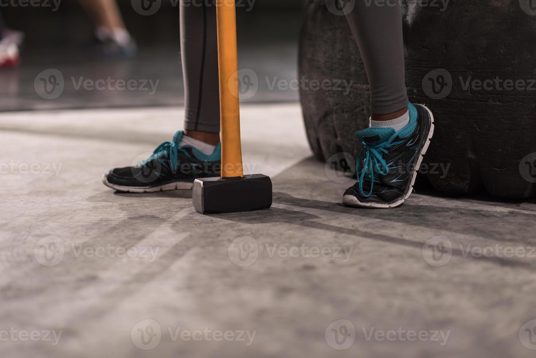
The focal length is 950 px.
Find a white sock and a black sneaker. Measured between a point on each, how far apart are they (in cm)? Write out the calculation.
White sock: pixel (197, 145), depth ≈ 200.8 cm
Black sneaker: pixel (165, 169), depth ≈ 199.6 cm
Gap across the image ≈ 8.3 cm
Depth gap = 200.8 - 199.6 = 1.2 cm
Distance = sqrt(gap across the image^2 + depth gap^2) = sqrt(8.3^2 + 1.2^2) = 8.4 cm
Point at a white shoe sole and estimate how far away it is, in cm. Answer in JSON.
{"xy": [417, 167], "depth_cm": 185.3}
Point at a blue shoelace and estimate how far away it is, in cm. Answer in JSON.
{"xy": [371, 163], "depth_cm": 183.4}
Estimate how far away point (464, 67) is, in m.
1.86
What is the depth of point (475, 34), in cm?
184.0
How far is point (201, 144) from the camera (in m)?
2.01
